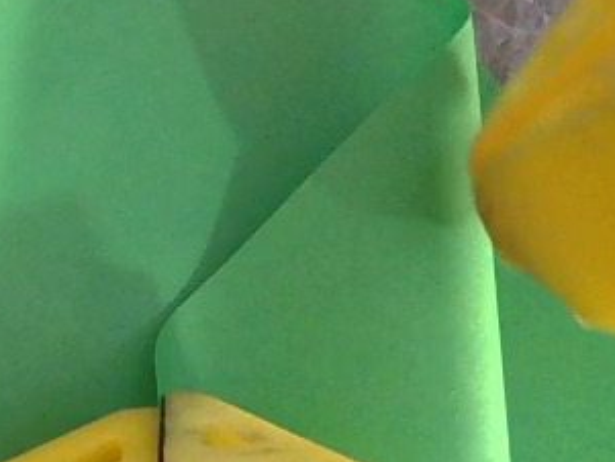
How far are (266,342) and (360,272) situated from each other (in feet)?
0.056

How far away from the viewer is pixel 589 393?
136mm

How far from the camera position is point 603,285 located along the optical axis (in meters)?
0.078

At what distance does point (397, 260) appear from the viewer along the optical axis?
0.376ft

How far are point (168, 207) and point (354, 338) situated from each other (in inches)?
1.17

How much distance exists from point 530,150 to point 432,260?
4.1cm

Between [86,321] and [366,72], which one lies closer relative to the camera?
[86,321]

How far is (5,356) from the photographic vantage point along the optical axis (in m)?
0.089

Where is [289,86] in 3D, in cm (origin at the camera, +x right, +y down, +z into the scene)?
(-0.3, -2.1, 11.8)

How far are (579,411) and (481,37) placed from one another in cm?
6.2

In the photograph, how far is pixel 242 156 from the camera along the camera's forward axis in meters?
0.111

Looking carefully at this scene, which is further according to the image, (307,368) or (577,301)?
(307,368)

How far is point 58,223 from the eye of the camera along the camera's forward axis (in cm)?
9.5

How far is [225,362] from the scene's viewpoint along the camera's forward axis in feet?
0.332

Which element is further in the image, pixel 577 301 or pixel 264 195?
pixel 264 195

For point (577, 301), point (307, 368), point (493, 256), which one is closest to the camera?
point (577, 301)

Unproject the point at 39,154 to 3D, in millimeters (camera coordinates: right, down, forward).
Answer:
(-33, -9, 95)

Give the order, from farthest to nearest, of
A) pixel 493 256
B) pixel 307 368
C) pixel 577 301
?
1. pixel 493 256
2. pixel 307 368
3. pixel 577 301

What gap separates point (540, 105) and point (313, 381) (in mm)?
46

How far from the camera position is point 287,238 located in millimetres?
110

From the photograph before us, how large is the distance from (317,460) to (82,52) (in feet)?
0.190

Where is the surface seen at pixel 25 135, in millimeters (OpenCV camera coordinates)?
(-35, -12, 95)

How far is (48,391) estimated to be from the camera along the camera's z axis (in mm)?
91
